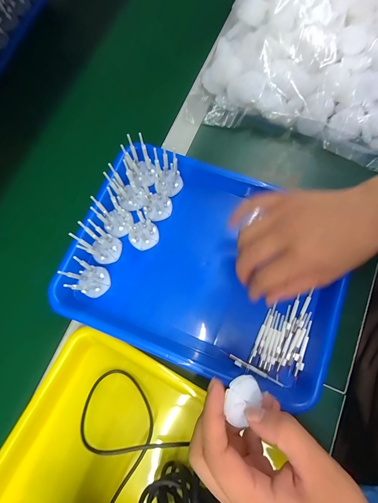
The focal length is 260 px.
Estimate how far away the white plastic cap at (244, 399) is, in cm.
20.9
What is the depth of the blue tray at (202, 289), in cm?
33.4
